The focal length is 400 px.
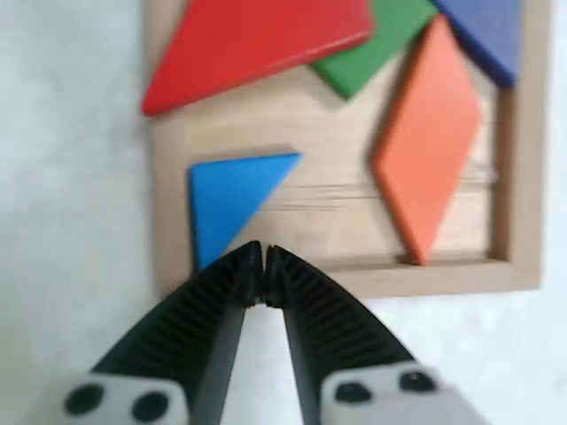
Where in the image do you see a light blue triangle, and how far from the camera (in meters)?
(229,199), 0.132 meters

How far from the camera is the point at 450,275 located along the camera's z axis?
0.434 feet

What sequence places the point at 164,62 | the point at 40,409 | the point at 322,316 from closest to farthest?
1. the point at 40,409
2. the point at 322,316
3. the point at 164,62

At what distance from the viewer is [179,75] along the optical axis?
0.12 metres

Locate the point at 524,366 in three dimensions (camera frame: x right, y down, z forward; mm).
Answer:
(79, 52, 136)

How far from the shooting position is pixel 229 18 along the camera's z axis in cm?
12.3

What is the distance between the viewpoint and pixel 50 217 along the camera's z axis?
0.14 m

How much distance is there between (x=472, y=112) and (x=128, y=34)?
0.395ft

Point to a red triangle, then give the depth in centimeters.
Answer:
(258,43), 12.3 centimeters

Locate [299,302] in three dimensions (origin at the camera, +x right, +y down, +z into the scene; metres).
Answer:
(0.002, 0.024, 0.106)

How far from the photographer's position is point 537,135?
132 mm

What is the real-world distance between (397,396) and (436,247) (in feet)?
0.24

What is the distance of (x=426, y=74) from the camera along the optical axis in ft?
0.42

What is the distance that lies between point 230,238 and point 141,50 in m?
0.07

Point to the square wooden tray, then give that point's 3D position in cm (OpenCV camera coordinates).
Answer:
(518, 176), at (7.5, -1.2, 13.2)

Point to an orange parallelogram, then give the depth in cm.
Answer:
(430, 141), 12.9 cm

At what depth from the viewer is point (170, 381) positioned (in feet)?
0.26

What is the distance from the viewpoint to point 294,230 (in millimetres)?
138

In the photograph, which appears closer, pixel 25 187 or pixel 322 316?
pixel 322 316

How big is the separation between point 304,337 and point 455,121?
8.6 centimetres

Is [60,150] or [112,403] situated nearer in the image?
[112,403]
